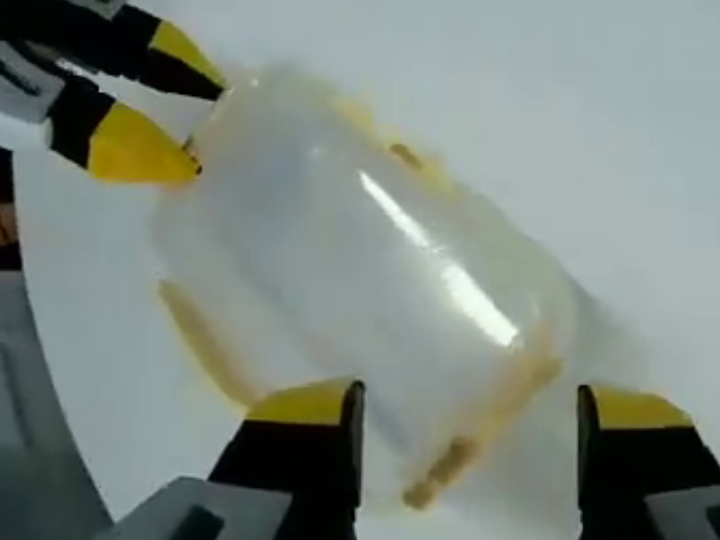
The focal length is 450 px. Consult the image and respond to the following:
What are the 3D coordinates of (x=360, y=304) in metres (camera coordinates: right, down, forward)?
(0.000, 0.017, 0.228)

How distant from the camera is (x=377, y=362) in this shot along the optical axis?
0.218 m

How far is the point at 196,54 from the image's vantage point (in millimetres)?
190

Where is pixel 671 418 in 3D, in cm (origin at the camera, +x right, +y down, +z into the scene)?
(6.4, 3.6, 7.8)

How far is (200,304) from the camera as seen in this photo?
27.7 centimetres

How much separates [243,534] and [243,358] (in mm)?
203

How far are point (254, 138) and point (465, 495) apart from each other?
0.239 meters

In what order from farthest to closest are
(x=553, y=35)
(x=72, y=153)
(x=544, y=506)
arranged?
(x=553, y=35) > (x=544, y=506) > (x=72, y=153)

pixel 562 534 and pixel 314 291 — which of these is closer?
pixel 562 534

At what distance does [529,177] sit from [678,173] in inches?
2.85

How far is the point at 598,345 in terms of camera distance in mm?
174

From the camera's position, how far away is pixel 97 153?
15.4 centimetres

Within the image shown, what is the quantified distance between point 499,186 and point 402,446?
133 mm

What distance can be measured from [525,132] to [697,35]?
116 mm

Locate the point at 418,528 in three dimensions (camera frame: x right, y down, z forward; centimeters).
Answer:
(2.0, 12.6, 19.4)

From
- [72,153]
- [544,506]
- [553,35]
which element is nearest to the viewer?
[72,153]

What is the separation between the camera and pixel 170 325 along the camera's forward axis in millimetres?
286

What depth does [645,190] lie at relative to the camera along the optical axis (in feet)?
0.570

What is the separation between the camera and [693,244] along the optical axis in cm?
16.1

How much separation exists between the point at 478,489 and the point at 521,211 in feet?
0.431

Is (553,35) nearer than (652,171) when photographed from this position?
No

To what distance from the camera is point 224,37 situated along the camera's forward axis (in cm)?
33.1
